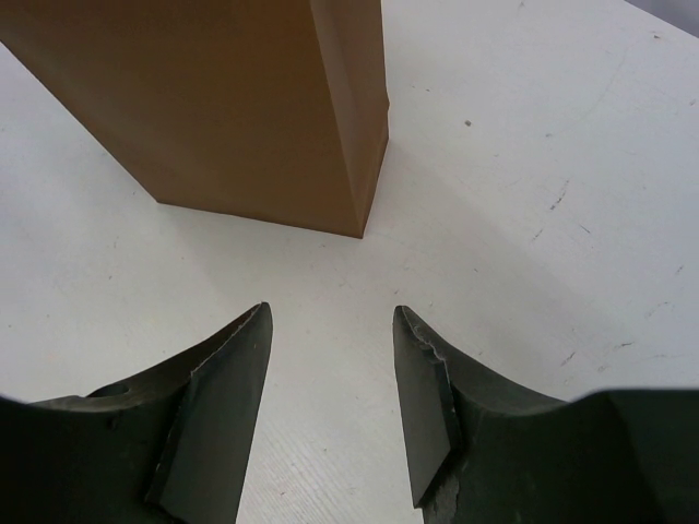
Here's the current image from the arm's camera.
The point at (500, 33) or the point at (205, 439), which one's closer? The point at (205, 439)
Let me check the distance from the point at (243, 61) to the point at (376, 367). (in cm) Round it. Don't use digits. Twenty-four centimetres
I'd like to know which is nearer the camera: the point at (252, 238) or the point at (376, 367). The point at (376, 367)
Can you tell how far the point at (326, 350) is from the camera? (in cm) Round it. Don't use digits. Thirty-five centimetres
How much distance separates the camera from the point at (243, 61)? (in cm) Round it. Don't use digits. Twenty centimetres
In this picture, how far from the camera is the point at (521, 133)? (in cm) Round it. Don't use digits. Forty centimetres
